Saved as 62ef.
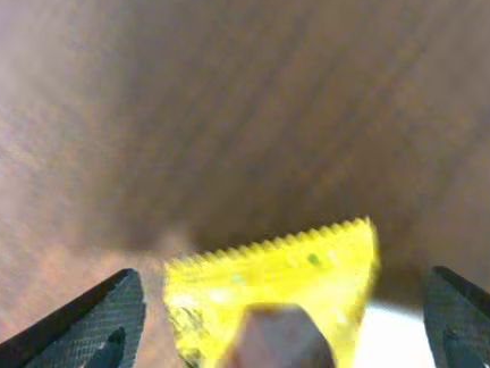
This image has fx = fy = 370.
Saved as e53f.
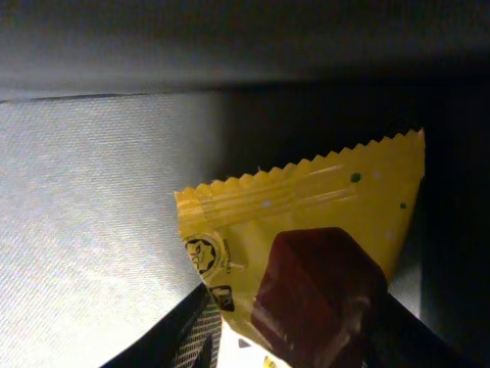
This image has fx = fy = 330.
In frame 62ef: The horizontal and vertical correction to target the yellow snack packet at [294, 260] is 0.00 m right and 0.01 m up.
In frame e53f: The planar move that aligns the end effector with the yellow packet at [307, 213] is 0.01 m right and 0.03 m up.
